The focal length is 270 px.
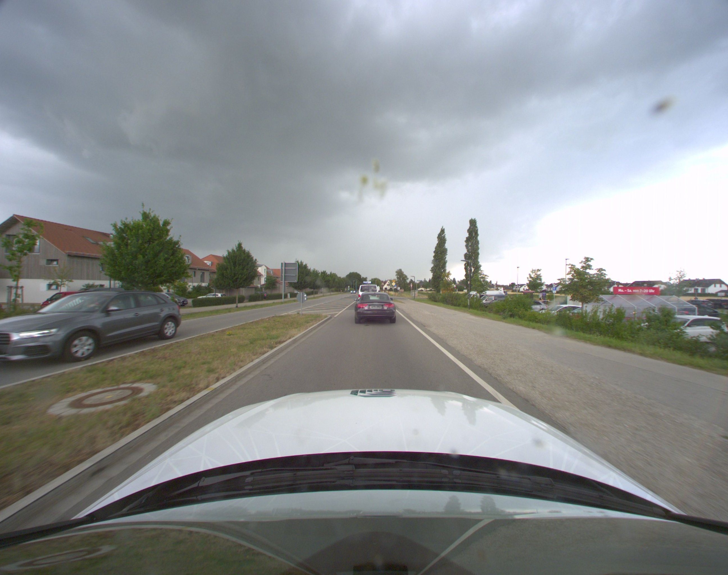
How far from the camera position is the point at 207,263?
216ft

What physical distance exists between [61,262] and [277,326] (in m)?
38.8

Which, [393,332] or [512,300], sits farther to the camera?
[512,300]

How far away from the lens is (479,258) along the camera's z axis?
58.8 metres

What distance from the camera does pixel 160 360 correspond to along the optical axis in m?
5.84

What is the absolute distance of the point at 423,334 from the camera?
8.93 meters

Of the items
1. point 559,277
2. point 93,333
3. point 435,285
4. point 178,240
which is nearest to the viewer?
point 93,333

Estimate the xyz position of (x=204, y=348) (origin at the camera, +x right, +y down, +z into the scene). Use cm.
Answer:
(-407, 154, 676)

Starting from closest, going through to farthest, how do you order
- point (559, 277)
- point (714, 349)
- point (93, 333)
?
point (93, 333) → point (714, 349) → point (559, 277)

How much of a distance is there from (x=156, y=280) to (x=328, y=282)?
59.4 m

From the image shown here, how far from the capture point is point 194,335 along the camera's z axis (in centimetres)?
861

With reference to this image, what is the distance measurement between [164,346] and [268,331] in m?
2.99

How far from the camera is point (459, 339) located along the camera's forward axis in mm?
8407

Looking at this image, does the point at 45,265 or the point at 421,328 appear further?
the point at 45,265

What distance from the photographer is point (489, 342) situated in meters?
8.21

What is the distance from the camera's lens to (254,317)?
15401 millimetres

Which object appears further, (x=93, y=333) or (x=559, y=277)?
(x=559, y=277)

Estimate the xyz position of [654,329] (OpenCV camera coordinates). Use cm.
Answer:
(1210, 182, 1154)

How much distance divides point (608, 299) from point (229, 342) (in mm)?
21288

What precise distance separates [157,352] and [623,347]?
12.4 metres

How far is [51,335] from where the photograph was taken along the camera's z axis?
573cm

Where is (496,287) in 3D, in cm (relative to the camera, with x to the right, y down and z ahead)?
(2401, 26, 5122)

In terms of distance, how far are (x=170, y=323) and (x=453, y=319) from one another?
12617mm
